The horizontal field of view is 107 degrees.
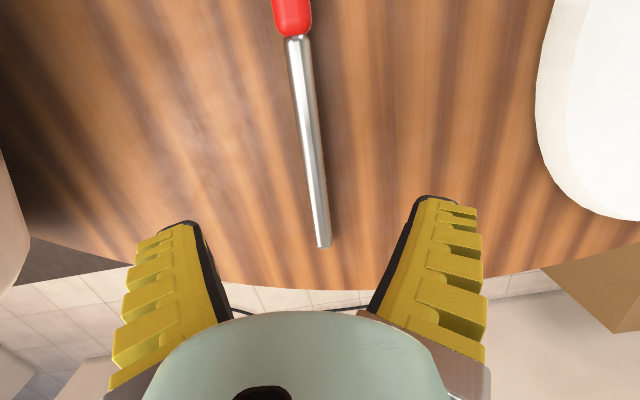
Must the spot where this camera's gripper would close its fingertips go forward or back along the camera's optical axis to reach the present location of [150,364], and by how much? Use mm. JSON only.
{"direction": "back", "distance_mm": 62}

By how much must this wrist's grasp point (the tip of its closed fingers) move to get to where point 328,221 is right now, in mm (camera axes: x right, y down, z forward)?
(15, 5, 149)

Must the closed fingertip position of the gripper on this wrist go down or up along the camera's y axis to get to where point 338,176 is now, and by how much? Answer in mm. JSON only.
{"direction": "up", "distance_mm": 44}

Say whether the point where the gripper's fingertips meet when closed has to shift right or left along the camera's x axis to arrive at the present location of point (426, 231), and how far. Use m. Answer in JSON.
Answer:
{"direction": "right", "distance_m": 0.044}

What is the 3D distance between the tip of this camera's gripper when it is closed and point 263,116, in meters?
0.156

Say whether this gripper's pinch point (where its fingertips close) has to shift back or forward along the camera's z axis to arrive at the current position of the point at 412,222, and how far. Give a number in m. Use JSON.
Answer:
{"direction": "back", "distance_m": 0.022}

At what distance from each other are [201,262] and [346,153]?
189mm

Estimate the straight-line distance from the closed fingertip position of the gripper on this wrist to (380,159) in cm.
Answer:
16.4

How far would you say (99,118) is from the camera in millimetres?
224

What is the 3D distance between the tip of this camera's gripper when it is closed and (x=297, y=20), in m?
0.156

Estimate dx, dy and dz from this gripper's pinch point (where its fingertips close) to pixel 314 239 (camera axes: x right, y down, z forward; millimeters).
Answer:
(-1, 32, 185)

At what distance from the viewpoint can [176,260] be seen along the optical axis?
86 mm

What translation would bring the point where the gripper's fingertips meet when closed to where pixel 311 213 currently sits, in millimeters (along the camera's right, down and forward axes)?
(-4, -4, 144)

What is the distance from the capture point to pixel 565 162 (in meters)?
0.239

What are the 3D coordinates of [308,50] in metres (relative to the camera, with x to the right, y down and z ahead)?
(-0.009, -0.117, 0.186)

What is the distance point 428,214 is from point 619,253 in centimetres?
137.7

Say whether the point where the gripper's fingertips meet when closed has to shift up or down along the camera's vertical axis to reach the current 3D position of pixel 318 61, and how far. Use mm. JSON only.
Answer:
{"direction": "up", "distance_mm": 139}

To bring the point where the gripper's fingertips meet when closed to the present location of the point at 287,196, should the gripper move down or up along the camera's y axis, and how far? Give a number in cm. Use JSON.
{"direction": "up", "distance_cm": 2.3}

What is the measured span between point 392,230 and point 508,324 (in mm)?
1594

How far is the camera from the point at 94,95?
8.44 inches
